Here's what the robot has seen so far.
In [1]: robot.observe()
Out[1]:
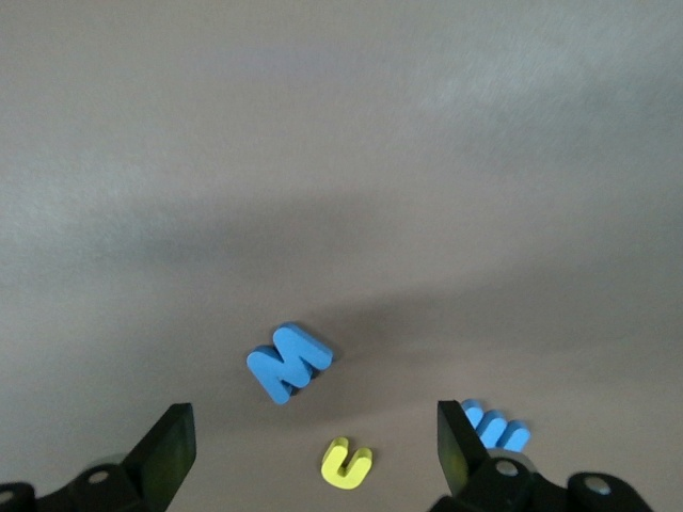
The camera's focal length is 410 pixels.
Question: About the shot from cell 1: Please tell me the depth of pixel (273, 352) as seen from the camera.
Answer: about 21 centimetres

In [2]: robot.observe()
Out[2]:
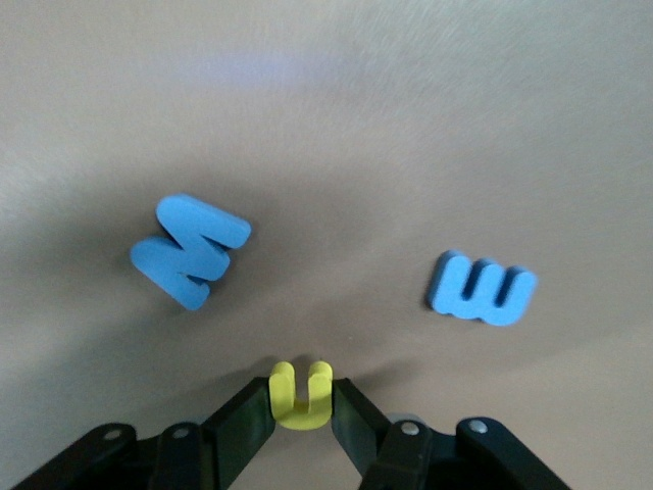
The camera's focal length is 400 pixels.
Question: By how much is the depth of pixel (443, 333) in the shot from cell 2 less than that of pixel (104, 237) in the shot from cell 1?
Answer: 4 centimetres

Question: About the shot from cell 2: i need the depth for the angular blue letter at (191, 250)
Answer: about 14 centimetres

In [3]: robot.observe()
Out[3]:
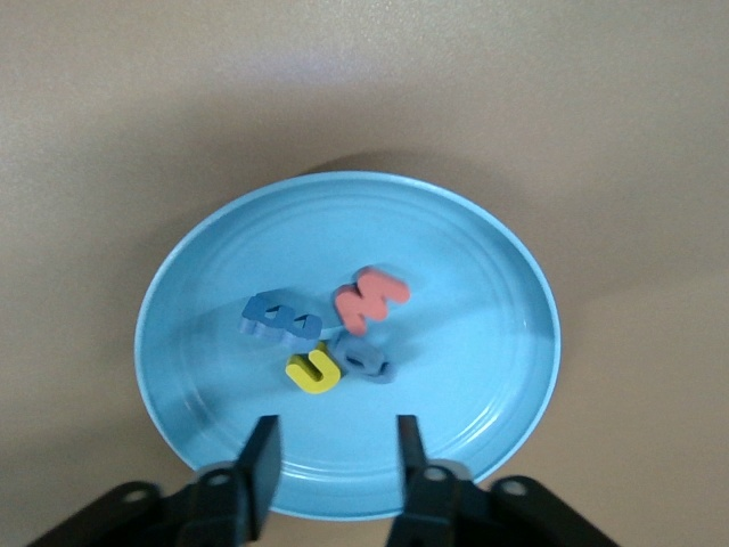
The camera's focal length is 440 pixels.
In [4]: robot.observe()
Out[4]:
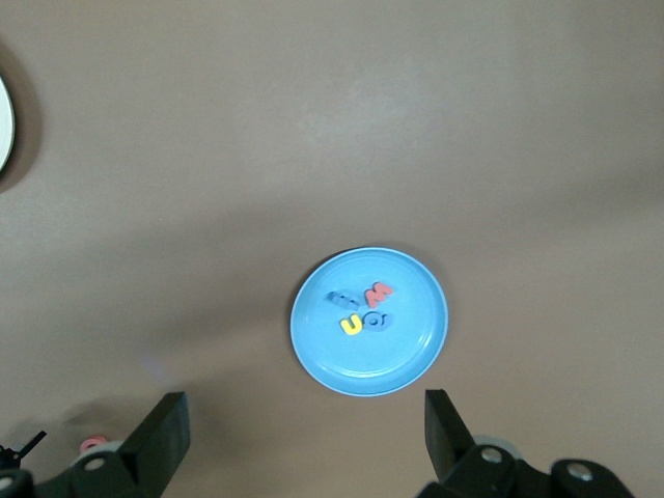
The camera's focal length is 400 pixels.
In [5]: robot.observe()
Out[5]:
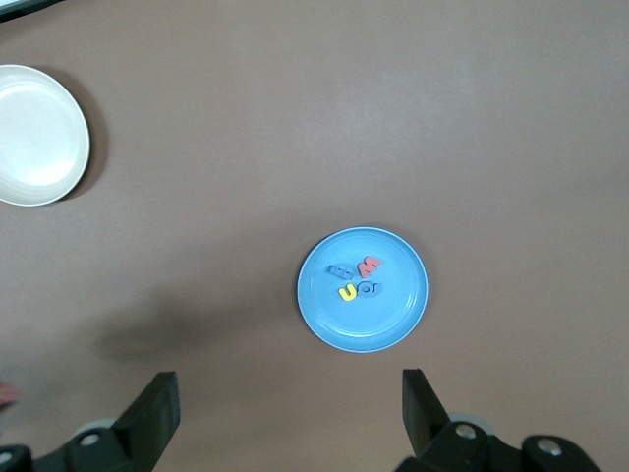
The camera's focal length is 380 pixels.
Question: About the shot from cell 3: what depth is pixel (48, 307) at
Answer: about 21 centimetres

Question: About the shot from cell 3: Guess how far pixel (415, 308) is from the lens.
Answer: about 22 centimetres

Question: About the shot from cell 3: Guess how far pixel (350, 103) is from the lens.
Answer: about 18 centimetres

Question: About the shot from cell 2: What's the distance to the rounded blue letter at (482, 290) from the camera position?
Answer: about 15 centimetres

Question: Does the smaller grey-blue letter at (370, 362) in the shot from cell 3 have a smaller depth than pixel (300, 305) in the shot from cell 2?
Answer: no

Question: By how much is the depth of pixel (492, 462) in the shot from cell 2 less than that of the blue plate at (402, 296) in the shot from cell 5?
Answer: 50 centimetres

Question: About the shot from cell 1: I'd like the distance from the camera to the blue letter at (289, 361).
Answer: about 21 centimetres

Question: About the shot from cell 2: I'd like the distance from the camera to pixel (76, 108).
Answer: about 13 centimetres

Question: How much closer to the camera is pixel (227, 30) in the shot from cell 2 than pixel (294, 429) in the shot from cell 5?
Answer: 52 centimetres

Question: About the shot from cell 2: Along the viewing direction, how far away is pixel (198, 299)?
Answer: about 15 centimetres

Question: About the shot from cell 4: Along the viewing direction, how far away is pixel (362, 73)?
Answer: about 46 centimetres

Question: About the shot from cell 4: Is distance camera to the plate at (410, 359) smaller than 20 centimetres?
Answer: no

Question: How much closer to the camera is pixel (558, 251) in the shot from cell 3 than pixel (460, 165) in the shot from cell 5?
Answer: 35 centimetres

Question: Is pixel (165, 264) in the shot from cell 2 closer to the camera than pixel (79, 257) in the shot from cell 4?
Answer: yes

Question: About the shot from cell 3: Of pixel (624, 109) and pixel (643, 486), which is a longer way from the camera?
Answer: pixel (643, 486)

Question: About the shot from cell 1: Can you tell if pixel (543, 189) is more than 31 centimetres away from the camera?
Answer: no

